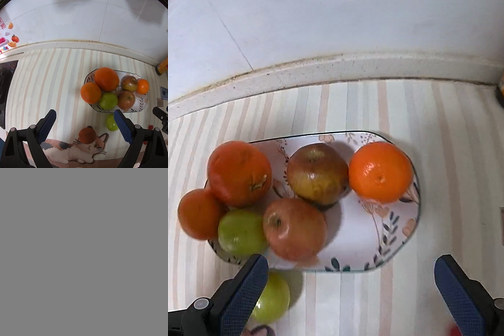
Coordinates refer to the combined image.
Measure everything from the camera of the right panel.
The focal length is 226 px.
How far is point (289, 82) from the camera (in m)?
0.319
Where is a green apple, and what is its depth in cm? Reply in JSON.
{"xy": [272, 297], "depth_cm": 20.1}
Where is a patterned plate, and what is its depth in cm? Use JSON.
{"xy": [363, 239], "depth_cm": 24.1}
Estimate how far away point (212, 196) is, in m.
0.227
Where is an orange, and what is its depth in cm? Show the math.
Location: (380, 172)
Opposite edges: (348, 172), (413, 172)
Span in pixels = 413 - 348 = 65 px
True span ≈ 6.3 cm
Distance from the camera = focal length * true span / span in pixels = 226 * 6.3 / 65 = 21.9 cm
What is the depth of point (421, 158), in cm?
26.8
